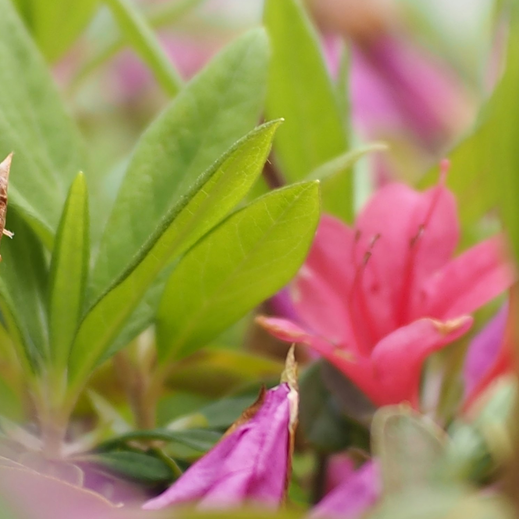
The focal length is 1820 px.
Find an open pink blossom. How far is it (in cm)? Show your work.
Location: (391, 291)
Endpoints: (320, 352), (458, 230)
Span in pixels = √((458 − 320)² + (352 − 230)²) = 184 px
True span ≈ 1.6 cm
Depth = focal length × true span ÷ span in pixels = 1820 × 1.6 ÷ 184 = 15.8 cm
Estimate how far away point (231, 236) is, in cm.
14.4
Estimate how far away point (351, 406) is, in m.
0.16
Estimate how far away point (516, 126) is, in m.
0.11
